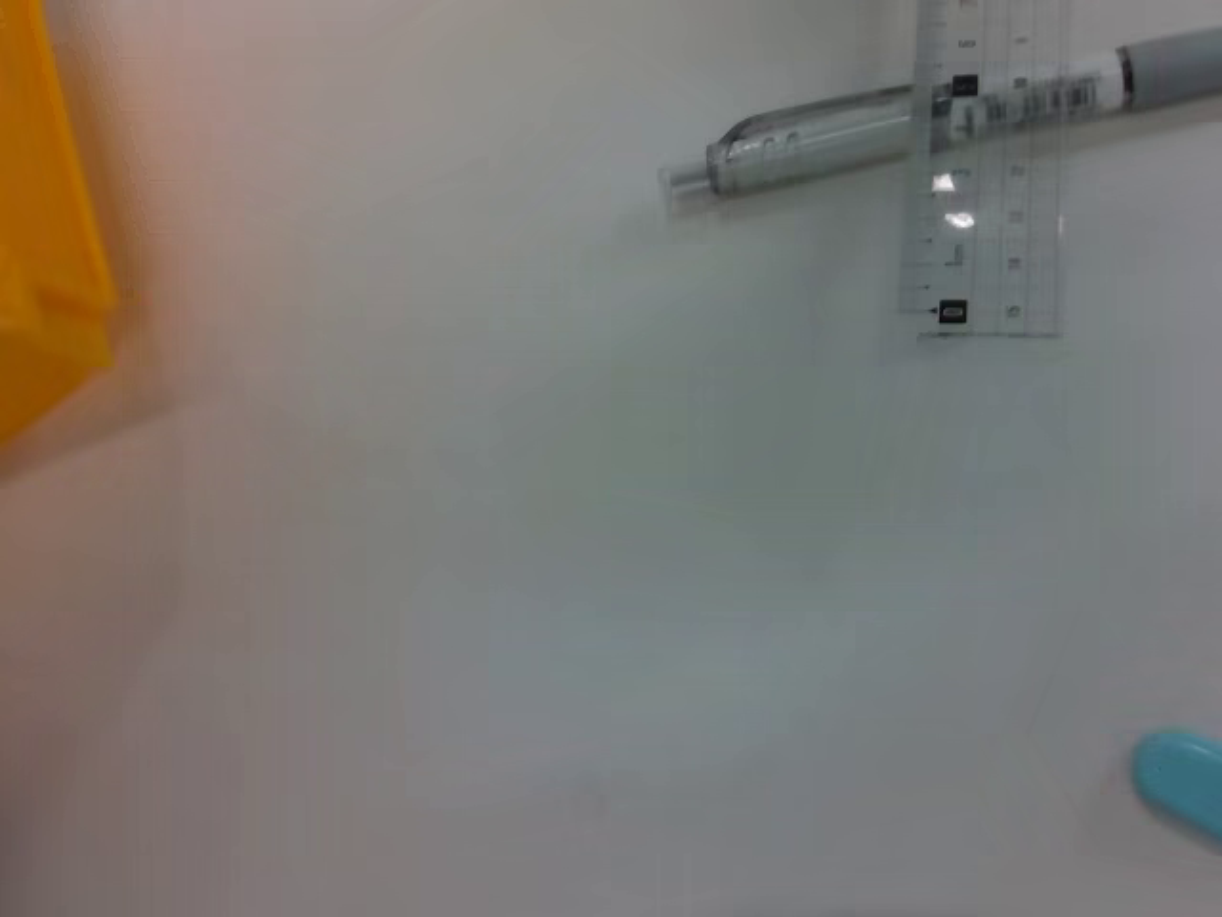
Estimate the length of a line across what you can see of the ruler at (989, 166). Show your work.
True size: about 3.0 cm
Opposite edges: (909, 163), (1060, 170)
Size in pixels = sqrt((1060 - 909)^2 + (170 - 163)^2) = 151 px
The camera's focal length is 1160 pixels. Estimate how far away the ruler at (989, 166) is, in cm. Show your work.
Distance = focal length * true size / size in pixels = 1160 * 3.0 / 151 = 23.0 cm
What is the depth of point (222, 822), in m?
0.261
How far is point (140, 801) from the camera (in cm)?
26.7
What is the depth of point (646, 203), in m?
0.264
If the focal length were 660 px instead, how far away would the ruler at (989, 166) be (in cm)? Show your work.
Distance = focal length * true size / size in pixels = 660 * 3.0 / 151 = 13.1 cm
